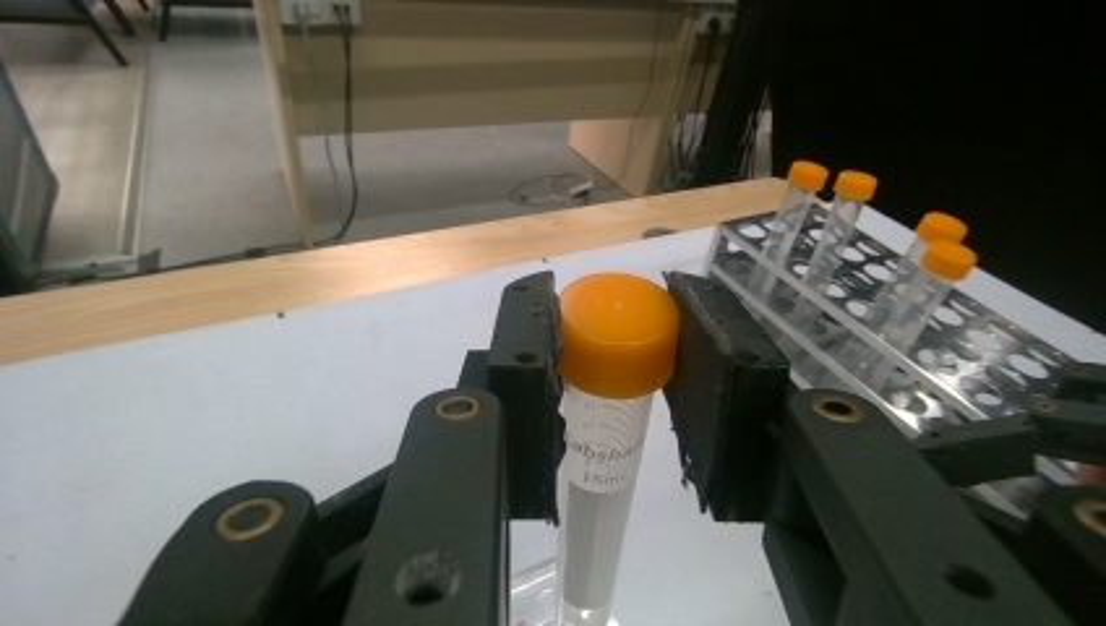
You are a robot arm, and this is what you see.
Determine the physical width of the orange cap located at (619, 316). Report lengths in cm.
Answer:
1.7 cm
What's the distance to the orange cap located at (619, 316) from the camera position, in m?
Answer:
0.086 m
